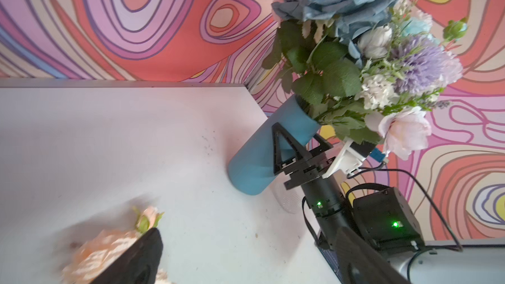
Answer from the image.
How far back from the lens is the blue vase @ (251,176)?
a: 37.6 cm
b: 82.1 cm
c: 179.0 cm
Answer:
a: 37.6 cm
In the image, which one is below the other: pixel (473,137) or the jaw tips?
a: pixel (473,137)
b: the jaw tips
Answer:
b: the jaw tips
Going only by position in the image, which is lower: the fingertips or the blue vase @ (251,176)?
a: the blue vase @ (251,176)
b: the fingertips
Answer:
b: the fingertips
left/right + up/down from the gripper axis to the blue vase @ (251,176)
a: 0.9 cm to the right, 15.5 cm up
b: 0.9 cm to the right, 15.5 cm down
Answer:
b: 0.9 cm to the right, 15.5 cm down
